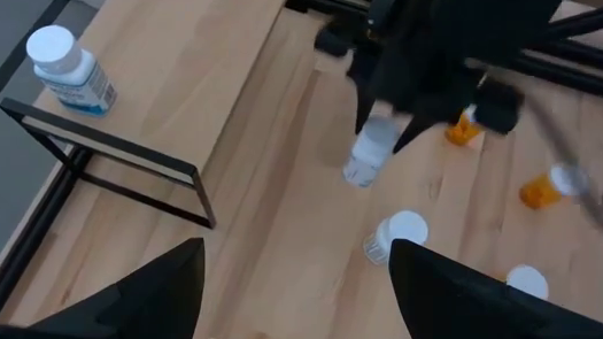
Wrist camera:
(1) tcp to the white bottle located at <69, 71> along the approach axis, how far
Tell me briefly.
Solution: Around 243 mm forward.
(2) How far across, left or right, is the cap located at <52, 46> from the jaws? Tell me briefly.
Solution: For the cap located at <52, 46>: 195 mm to the left.
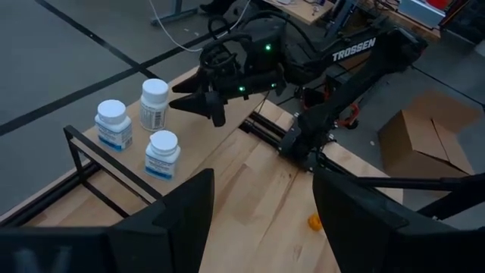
(3) tcp to the white bottle located at <154, 102> along the approach axis, how far
Tell me briefly.
Solution: Around 323 mm forward.
(4) How far across, left or right, is the white-capped medicine bottle located at <111, 120> from the jaws? Reply in plain English.
Solution: For the white-capped medicine bottle located at <111, 120>: 215 mm to the left.
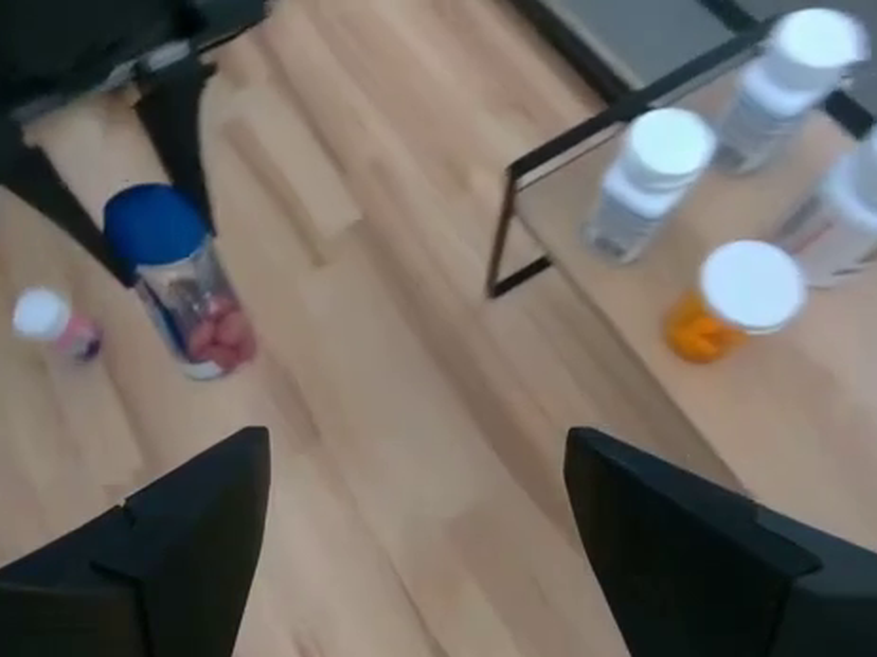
(5) tcp to the blue-capped bottle located at <158, 235> along the approach axis, how far
Tell me briefly.
Solution: Around 164 mm forward.
(6) How far across, left or right, is the blue-capped bottle located at <158, 235> from the jaws? Reply in plain English.
Solution: For the blue-capped bottle located at <158, 235>: 99 mm to the left.
